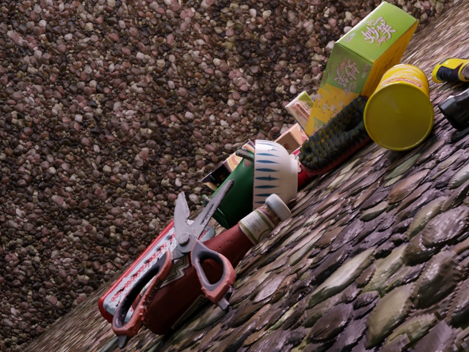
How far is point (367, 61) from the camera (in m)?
0.862
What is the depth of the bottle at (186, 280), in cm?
63.1
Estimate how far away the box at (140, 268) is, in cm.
89.0
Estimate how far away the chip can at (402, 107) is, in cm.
65.1
